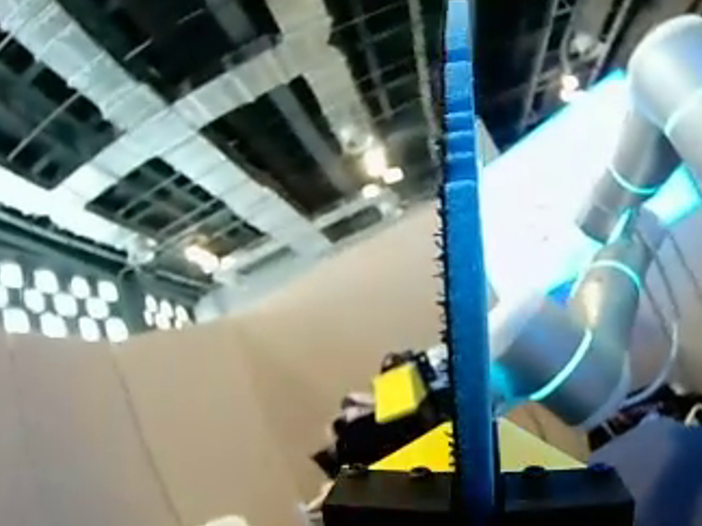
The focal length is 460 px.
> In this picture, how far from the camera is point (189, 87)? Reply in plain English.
Point (189, 87) appears at a camera distance of 491 cm.
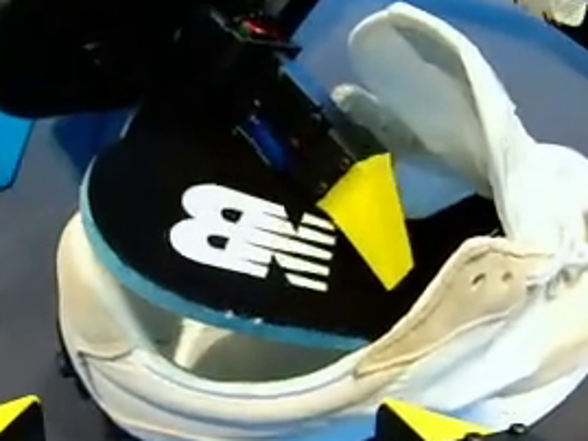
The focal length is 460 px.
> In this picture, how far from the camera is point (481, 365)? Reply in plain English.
Point (481, 365) appears at a camera distance of 15 cm.
